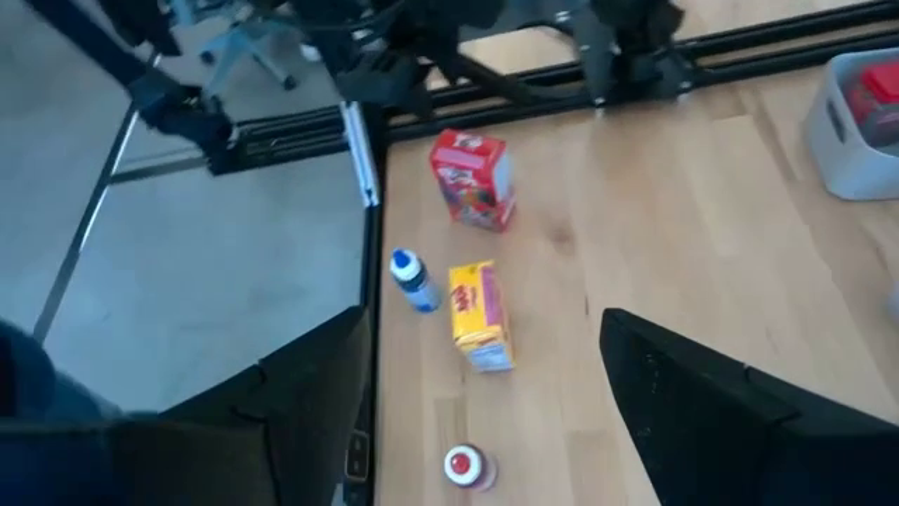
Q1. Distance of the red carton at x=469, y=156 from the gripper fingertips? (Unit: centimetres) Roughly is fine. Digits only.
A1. 38

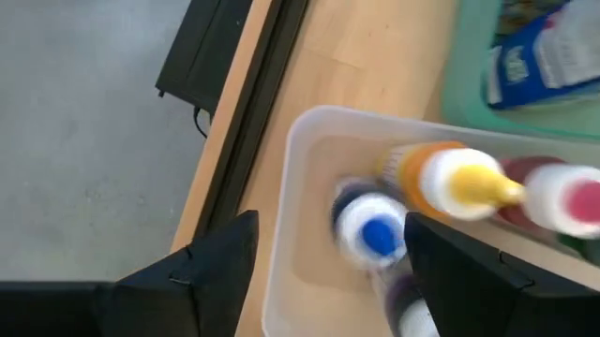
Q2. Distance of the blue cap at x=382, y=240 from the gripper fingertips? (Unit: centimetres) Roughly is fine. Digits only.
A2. 2

